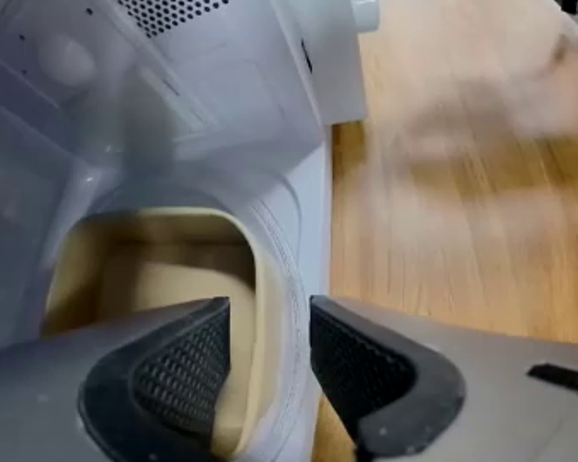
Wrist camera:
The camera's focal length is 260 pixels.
The spot at pixel (x=398, y=130) nearer to the lens than the spot at pixel (x=253, y=75)? Write 1 for yes and 0 for no. 0
I'd like to know the distance between the spot at pixel (x=398, y=130) and the spot at pixel (x=403, y=242). Reply in plain English. Going straight from the spot at pixel (x=398, y=130) to the spot at pixel (x=403, y=242) covers 3.9 in.
From the camera's point of view, is the spot at pixel (x=137, y=41) more than 9 in away? Write 1 for yes and 0 for no. 0
the depth at the spot at pixel (x=362, y=229)? Reply in plain English. The distance between the lens and the spot at pixel (x=362, y=229) is 7.7 in.
If you stretched a string from the spot at pixel (x=137, y=41) straight to the spot at pixel (x=459, y=300), how long would it be? Reply in plain English. The spot at pixel (x=459, y=300) lies at a distance from the spot at pixel (x=137, y=41) of about 9.8 in.
